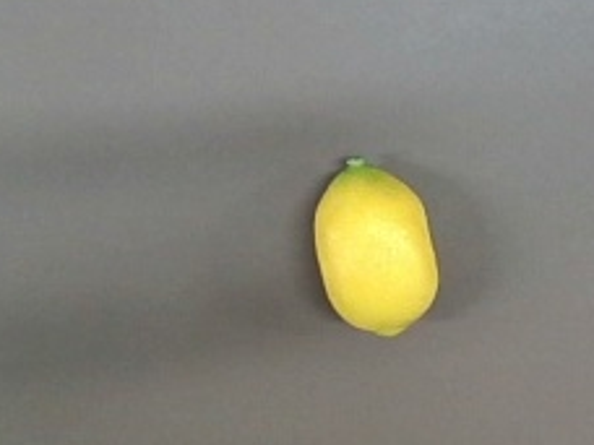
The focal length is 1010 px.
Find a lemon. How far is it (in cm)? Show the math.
Pixel: (379, 266)
Opposite edges: (354, 159), (393, 334)
Size in pixels = √((393 − 354)² + (334 − 159)²) = 179 px
Actual size ≈ 9.2 cm
Distance from the camera = focal length × actual size ÷ size in pixels = 1010 × 9.2 ÷ 179 = 51.9 cm
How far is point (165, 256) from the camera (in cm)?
55.0
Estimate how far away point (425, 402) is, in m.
0.568
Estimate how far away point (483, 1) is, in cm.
52.8
